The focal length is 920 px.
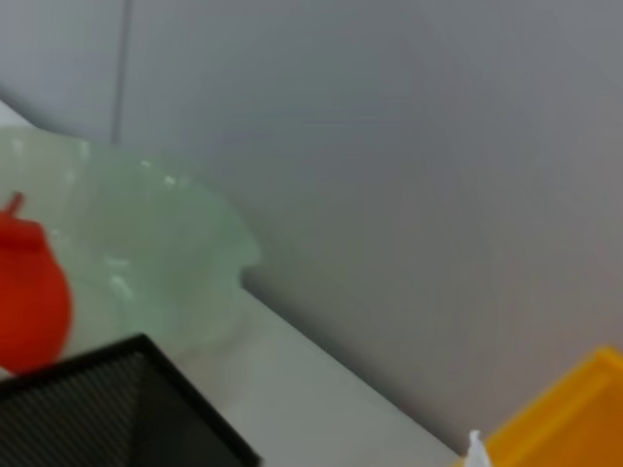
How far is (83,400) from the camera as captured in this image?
31.8 cm

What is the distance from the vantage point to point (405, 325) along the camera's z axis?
1.560 ft

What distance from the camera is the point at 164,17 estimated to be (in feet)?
1.78

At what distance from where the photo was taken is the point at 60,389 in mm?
308

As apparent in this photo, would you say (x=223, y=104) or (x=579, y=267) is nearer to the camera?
(x=579, y=267)

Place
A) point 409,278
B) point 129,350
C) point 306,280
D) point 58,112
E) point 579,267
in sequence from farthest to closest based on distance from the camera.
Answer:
point 58,112, point 306,280, point 409,278, point 579,267, point 129,350

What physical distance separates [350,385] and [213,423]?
7.84 inches

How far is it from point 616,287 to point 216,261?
0.20 m

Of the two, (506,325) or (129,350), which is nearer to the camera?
(129,350)

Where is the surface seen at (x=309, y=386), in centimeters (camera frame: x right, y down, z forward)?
(-0.1, 8.0, 48.2)

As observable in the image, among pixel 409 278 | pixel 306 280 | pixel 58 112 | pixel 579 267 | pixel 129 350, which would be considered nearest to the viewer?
pixel 129 350

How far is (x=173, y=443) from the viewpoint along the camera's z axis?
1.045 feet

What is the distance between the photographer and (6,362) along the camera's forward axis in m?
0.41

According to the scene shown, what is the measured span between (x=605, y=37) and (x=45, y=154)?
318 mm

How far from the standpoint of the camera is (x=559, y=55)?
1.247 feet

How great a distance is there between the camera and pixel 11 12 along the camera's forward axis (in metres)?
0.65

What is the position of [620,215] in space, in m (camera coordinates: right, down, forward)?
(0.126, -0.007, 0.380)

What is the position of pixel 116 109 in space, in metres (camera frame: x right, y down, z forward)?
(-0.126, -0.081, 0.600)

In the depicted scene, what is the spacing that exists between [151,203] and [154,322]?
7.9 cm

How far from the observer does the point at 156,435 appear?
327 mm

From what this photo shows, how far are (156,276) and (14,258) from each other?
0.330ft

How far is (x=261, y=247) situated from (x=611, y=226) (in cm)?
21.7

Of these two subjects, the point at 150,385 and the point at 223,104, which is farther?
the point at 223,104
